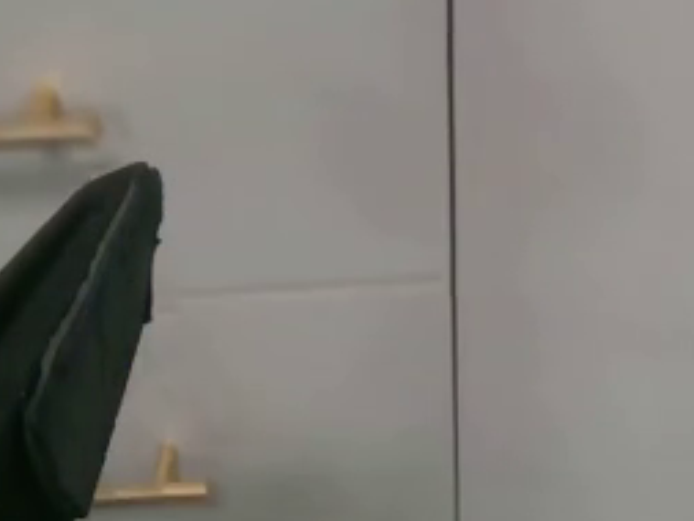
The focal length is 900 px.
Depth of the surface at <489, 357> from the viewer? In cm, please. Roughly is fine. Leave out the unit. 46
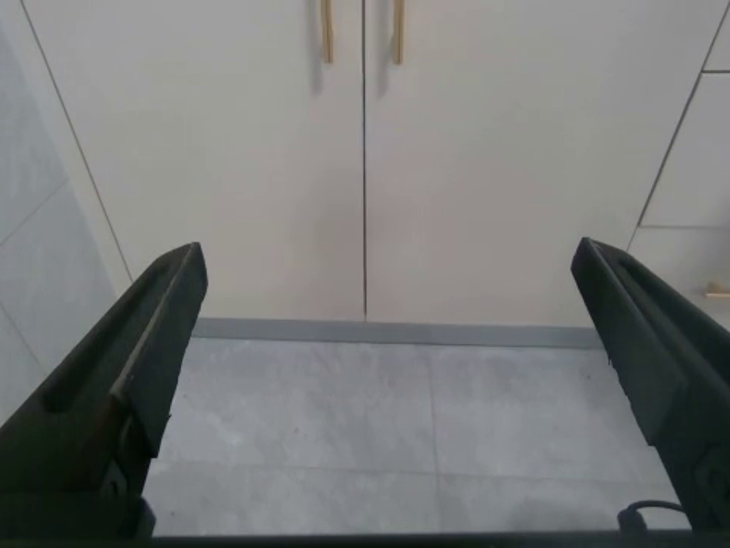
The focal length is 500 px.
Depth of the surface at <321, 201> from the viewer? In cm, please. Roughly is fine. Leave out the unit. 73
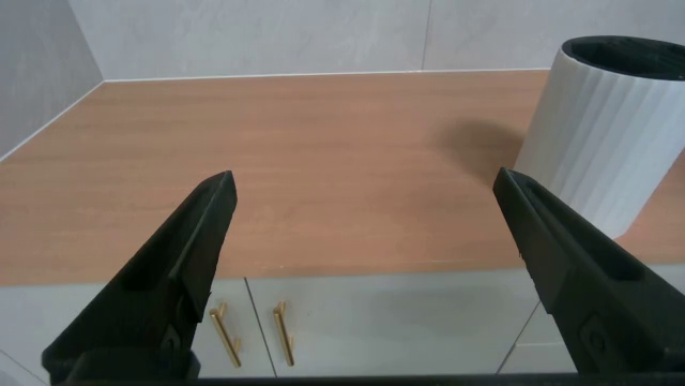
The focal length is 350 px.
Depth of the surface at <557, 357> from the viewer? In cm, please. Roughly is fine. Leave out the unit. 63
